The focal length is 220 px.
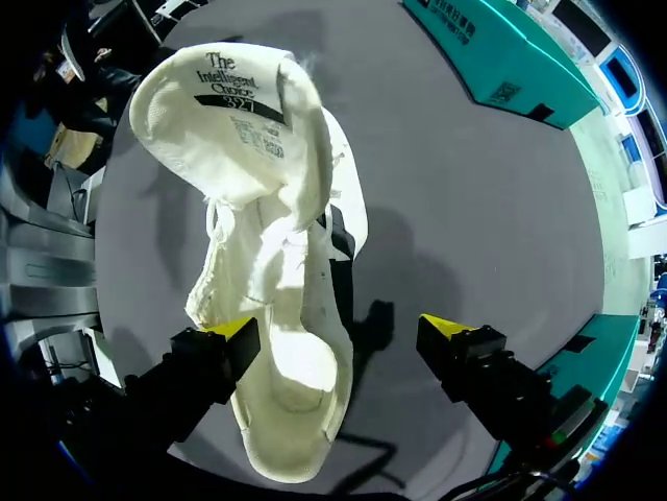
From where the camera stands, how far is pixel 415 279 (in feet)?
0.64

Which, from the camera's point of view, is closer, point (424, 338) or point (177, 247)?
point (424, 338)

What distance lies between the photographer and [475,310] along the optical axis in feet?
0.63

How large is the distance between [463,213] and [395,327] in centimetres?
13.4

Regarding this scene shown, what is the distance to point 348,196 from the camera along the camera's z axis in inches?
7.84

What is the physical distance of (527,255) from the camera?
19.9 cm

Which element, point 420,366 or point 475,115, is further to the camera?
point 475,115

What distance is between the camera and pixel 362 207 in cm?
20.0

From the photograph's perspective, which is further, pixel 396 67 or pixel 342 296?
pixel 396 67

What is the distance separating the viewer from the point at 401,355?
18.5 cm

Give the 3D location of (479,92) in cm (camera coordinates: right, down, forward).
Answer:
(19.7, -20.5, 20.9)

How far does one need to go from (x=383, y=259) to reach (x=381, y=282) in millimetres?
21

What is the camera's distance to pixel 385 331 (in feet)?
0.62

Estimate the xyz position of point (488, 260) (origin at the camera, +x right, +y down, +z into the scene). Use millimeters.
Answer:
(161, 22, 198)

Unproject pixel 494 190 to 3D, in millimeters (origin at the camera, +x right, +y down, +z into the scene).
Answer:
(184, -58, 209)

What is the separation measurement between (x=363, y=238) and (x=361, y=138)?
0.344 feet

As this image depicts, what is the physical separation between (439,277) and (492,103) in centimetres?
26.8

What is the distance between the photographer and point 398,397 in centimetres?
17.8

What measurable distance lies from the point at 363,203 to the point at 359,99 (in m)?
0.13

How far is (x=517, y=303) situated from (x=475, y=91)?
0.29 metres

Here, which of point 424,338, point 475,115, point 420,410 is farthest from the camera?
point 475,115

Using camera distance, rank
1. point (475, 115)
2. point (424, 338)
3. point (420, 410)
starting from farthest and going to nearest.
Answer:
point (475, 115) > point (420, 410) > point (424, 338)

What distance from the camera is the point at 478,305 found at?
0.19m
